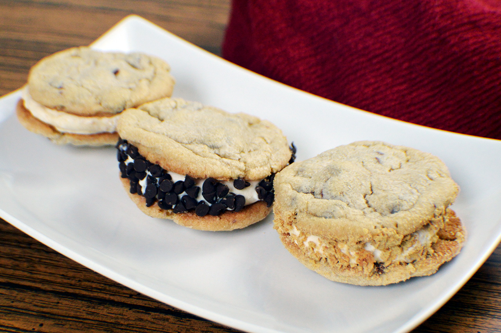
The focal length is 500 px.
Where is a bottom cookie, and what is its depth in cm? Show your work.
Location: (366, 255)
Opposite edges: (291, 252), (459, 249)
Size in pixels = √((459 − 291)² + (252 − 249)²) = 168 px
Actual size ≈ 6.9 cm
Distance = focal length × actual size / size in pixels = 500 × 6.9 / 168 = 20.5 cm
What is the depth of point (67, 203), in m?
0.26
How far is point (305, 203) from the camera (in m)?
0.21
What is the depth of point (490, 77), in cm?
28.0
